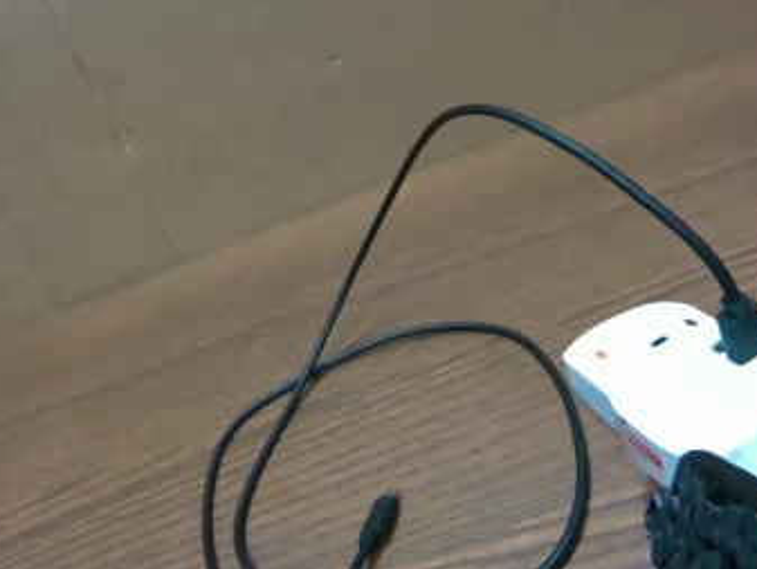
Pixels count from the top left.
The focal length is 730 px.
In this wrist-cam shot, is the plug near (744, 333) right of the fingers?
Yes.

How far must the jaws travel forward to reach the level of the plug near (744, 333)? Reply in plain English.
Close to 0.133 m.

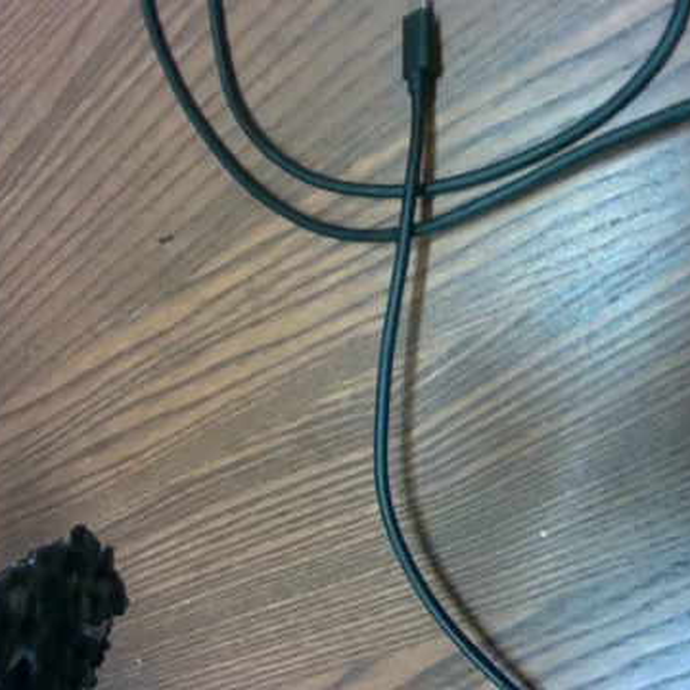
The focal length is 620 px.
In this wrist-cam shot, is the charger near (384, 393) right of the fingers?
No.

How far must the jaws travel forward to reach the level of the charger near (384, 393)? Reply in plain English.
Close to 0.115 m.

